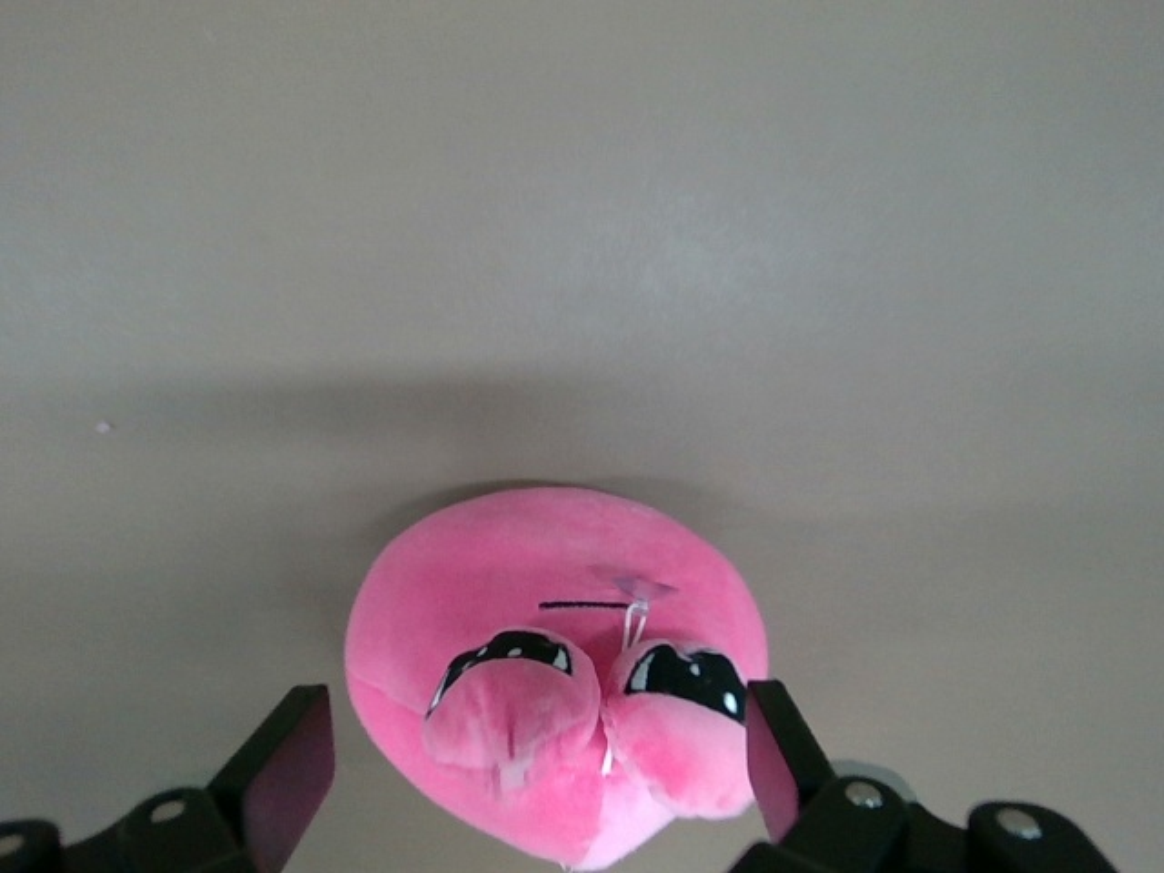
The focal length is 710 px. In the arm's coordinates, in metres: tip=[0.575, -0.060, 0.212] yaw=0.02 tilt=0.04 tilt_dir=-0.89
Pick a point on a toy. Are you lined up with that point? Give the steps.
Toy: pixel (555, 701)
Going straight down, the gripper lands at: (549, 543)
Error right in the image ~ 0.002 m
Error up in the image ~ -0.027 m
Image right, in the arm's axes = (cos(yaw), sin(yaw)) = (cos(0.02), sin(0.02)) = (1.000, 0.020)
Image up, in the arm's axes = (-sin(yaw), cos(yaw)) = (-0.020, 1.000)
Move = error right * image right + error up * image up = 0.002 * (1.000, 0.020) + (-0.027) * (-0.020, 1.000) = (0.003, -0.027) m
Target = tip + move = (0.575, -0.060) + (0.003, -0.027) = (0.578, -0.087) m
Length of the move = sqrt(0.003**2 + (-0.027)**2) = 0.027 m
Lined up (within 0.02 m)? 0.027 >= 0.02, so no
